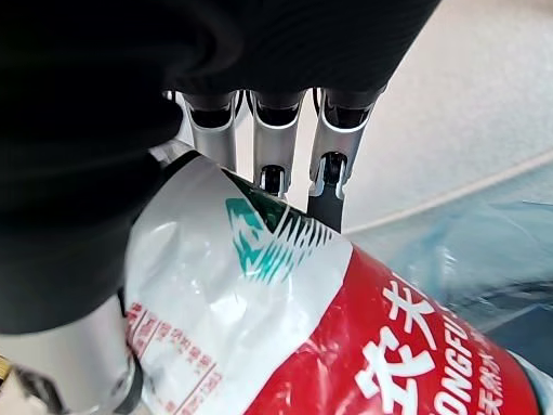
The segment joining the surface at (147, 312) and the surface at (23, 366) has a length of 2.5 cm.
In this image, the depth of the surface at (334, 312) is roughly 7.8 cm.
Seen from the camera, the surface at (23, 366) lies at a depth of 6.2 cm.
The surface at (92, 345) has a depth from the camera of 6.4 cm.
